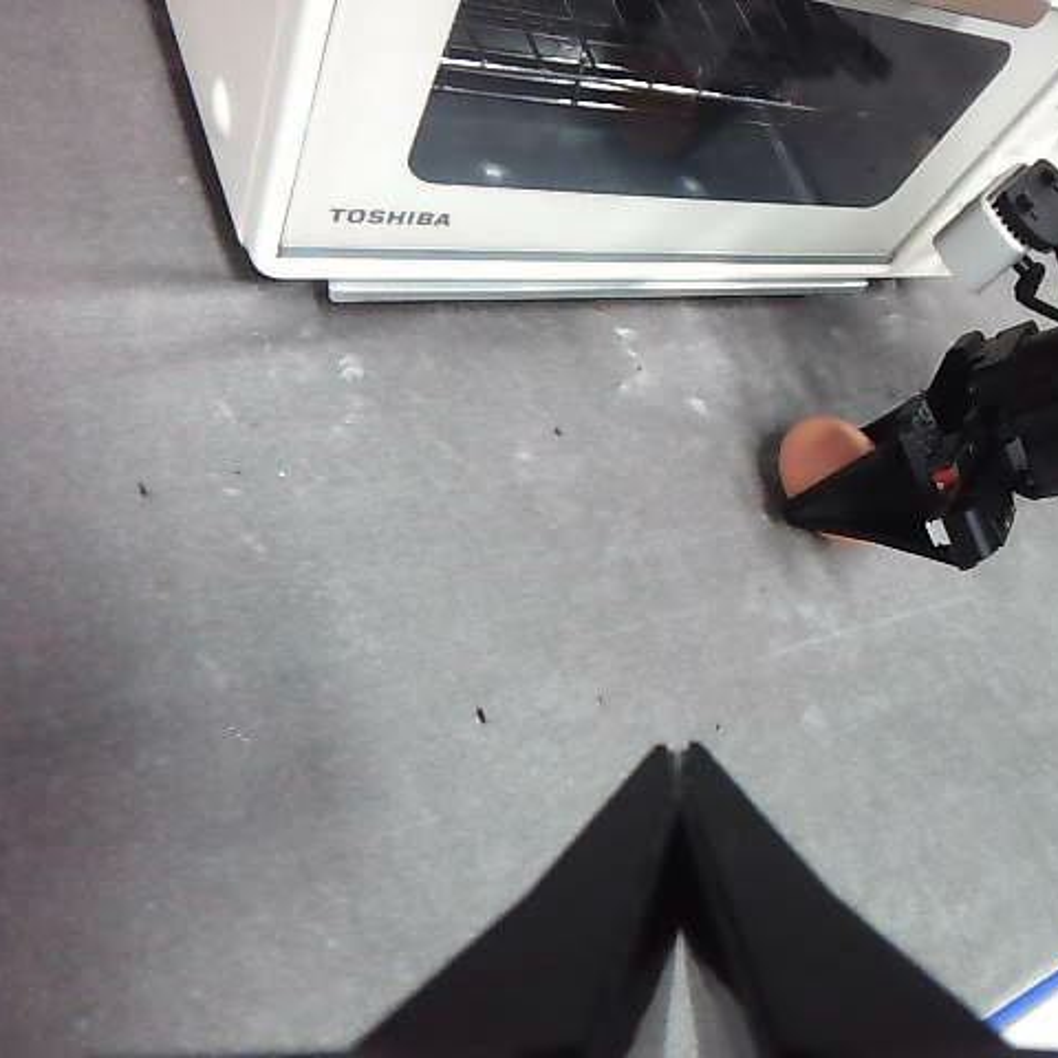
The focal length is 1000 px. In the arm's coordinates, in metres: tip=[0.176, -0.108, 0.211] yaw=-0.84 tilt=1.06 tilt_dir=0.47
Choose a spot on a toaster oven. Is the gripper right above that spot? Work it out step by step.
Toaster oven: at (415, 148)
Where the gripper would land: (380, 1046)
Offset right in the picture ≈ -0.049 m (measured in the arm's xy plane; from this camera angle, the point appears right of the landing spot)
Offset up in the picture ≈ 0.230 m
Picture right, in the arm's axes = (cos(yaw), sin(yaw)) = (cos(-0.84), sin(-0.84)) = (0.667, -0.745)
Picture up, in the arm's axes = (-sin(yaw), cos(yaw)) = (0.745, 0.667)
Move = offset right × picture right + offset up × picture up = -0.049 × (0.667, -0.745) + 0.230 × (0.745, 0.667) = (0.139, 0.190) m
New position = tip + move = (0.176, -0.108) + (0.139, 0.190) = (0.315, 0.082) m
Distance to move = √(0.139² + 0.190²) = 0.235 m
Lined up (within 0.02 m)? 0.235 ≥ 0.02, so no
